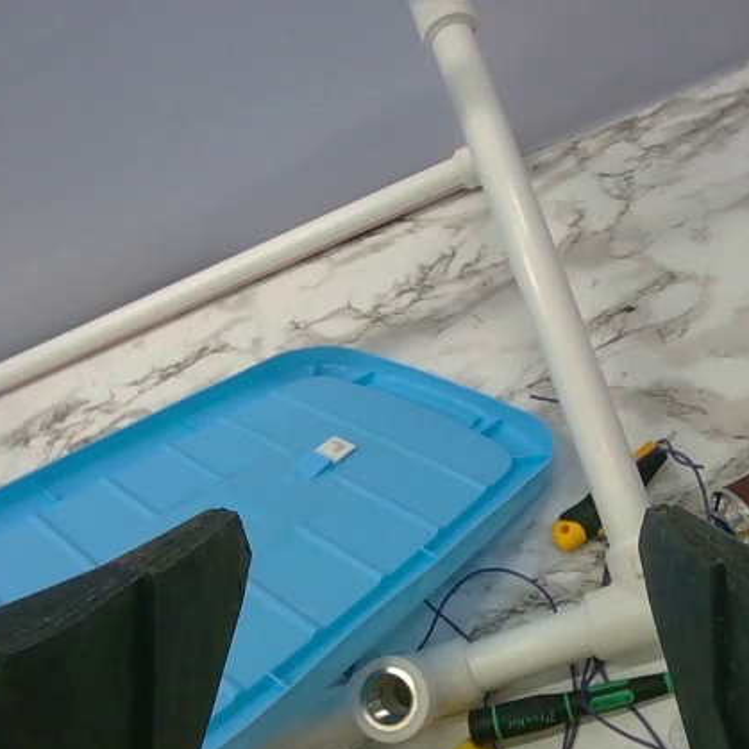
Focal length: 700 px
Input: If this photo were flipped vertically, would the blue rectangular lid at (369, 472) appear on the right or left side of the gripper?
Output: left
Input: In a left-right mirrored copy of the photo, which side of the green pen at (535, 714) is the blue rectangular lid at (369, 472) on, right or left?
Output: right
